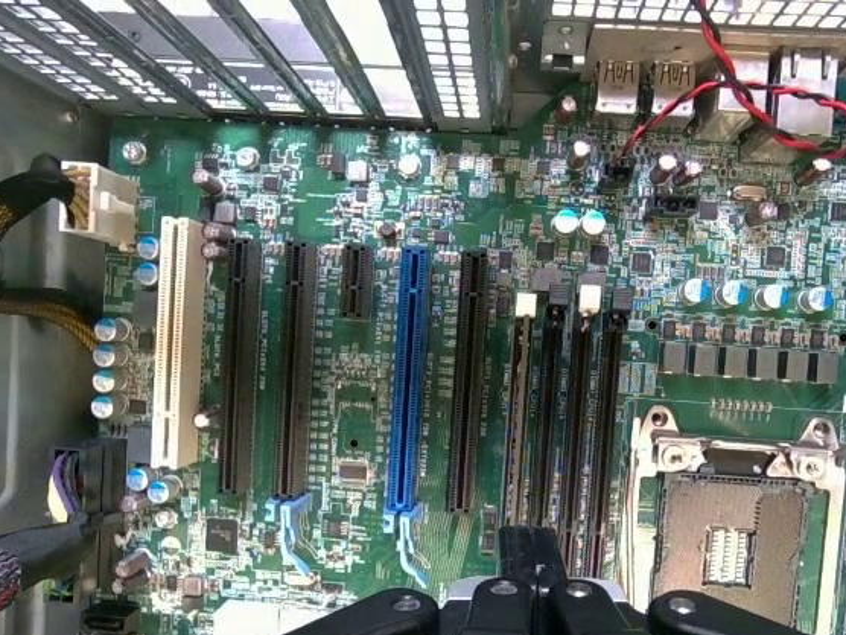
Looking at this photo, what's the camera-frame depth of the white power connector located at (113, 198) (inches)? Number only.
7.8
